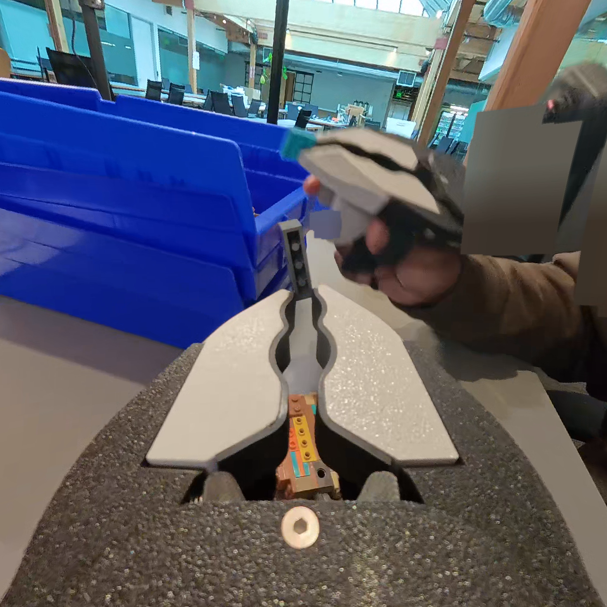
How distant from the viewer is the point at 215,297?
0.236 m

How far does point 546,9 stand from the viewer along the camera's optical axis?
3.933ft

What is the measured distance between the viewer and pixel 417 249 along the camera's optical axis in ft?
0.752

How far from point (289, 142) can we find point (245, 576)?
19.3cm

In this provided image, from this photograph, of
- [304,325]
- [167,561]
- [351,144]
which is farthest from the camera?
[304,325]

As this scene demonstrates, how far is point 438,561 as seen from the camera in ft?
0.146

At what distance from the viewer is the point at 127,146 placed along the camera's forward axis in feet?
0.635

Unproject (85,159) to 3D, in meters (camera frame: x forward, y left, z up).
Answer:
(0.206, 0.141, 0.093)

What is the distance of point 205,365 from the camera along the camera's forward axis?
0.283 feet

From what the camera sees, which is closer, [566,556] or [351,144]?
[566,556]

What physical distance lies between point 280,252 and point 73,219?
0.157m

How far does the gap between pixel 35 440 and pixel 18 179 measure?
0.181m

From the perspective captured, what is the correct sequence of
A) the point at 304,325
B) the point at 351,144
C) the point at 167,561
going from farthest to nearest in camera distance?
the point at 304,325
the point at 351,144
the point at 167,561

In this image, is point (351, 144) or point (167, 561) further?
point (351, 144)

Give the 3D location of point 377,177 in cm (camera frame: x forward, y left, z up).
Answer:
(18.6, -4.3, 7.4)

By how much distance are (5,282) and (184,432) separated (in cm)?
34.1

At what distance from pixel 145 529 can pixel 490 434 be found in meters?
0.069

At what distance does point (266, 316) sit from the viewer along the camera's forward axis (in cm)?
10.7

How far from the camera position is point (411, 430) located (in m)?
0.069

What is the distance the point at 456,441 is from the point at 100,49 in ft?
2.718

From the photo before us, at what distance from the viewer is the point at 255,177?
15.07 inches

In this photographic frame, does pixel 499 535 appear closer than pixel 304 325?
Yes

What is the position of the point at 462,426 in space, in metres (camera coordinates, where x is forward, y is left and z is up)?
(0.069, -0.036, -0.028)
